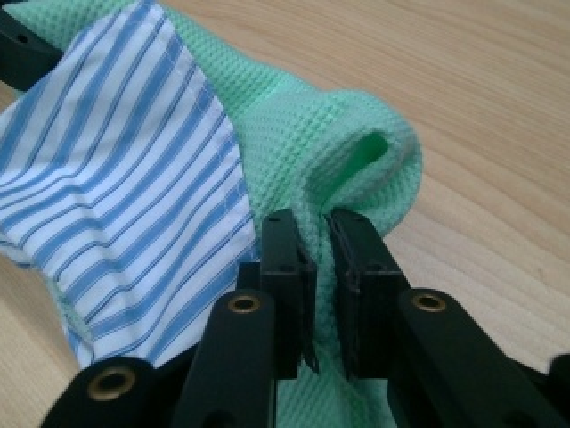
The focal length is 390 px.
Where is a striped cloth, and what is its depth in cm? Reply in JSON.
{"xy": [97, 182], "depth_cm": 12.1}
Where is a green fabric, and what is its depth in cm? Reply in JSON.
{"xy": [330, 148], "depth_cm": 9.1}
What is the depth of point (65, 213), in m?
0.110
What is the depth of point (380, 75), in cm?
20.2
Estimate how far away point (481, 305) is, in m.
0.143
